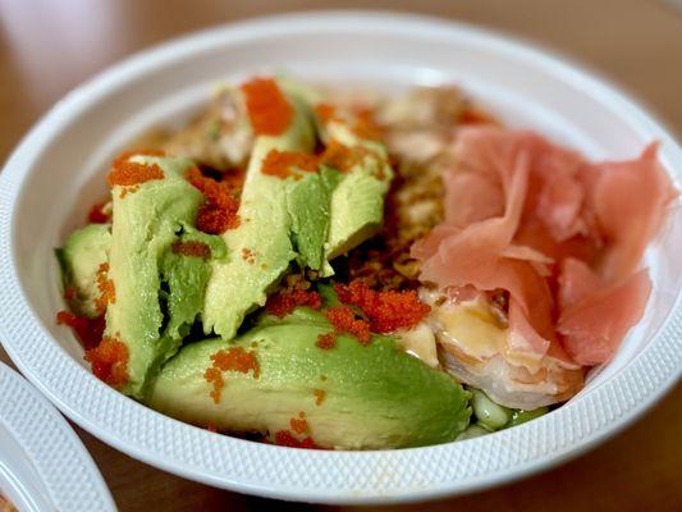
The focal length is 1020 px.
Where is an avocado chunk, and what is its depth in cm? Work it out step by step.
Location: (307, 375)
Edge pixels: (159, 375), (466, 403)
Apparent span = sqrt((466 - 159)^2 + (403 - 375)^2) = 308 px
Real span: about 6.6 cm
Distance from the camera = focal length * real span / apparent span = 1020 * 6.6 / 308 = 21.9 cm
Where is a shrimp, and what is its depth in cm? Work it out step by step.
Location: (493, 356)
Edge pixels: (420, 296), (566, 400)
Apparent span = sqrt((566 - 420)^2 + (400 - 296)^2) = 179 px
Real span: about 4.0 cm
Distance from the camera = focal length * real span / apparent span = 1020 * 4.0 / 179 = 22.8 cm
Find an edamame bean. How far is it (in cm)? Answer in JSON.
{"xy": [526, 415], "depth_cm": 22.9}
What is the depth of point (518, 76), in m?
0.306
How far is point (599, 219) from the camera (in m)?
0.266
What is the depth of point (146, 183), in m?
0.232
